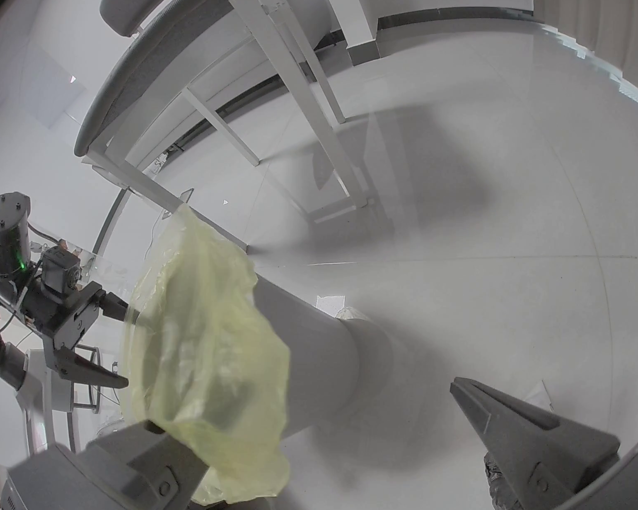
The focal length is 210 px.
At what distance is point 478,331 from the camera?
0.246m

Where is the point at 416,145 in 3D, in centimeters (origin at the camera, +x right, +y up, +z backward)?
(22.2, 26.7, -45.1)

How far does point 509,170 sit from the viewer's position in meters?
0.316

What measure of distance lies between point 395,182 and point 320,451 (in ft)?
1.758

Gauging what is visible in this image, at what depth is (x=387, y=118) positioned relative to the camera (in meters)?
0.546

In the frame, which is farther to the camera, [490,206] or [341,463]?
[490,206]

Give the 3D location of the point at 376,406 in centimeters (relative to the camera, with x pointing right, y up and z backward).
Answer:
(8.3, -23.0, -27.0)

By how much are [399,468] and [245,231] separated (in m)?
0.638

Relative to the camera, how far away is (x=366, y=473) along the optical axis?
0.225 metres

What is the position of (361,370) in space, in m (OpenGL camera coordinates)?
(0.064, -0.184, -0.307)

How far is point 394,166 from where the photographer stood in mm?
452

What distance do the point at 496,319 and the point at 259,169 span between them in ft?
2.586

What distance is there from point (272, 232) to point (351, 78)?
0.777 m

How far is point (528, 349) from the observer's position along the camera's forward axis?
0.196 m

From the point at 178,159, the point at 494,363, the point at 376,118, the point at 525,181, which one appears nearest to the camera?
the point at 494,363

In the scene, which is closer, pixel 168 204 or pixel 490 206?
pixel 490 206

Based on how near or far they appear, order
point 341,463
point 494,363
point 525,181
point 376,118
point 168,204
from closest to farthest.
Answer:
point 494,363, point 341,463, point 525,181, point 168,204, point 376,118

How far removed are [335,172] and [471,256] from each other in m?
0.383

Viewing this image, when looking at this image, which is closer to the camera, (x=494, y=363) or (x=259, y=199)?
(x=494, y=363)

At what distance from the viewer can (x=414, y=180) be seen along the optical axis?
0.411m

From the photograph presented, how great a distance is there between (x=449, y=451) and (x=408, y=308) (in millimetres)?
230

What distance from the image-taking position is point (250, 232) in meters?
0.597

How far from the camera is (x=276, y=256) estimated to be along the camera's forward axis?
504mm
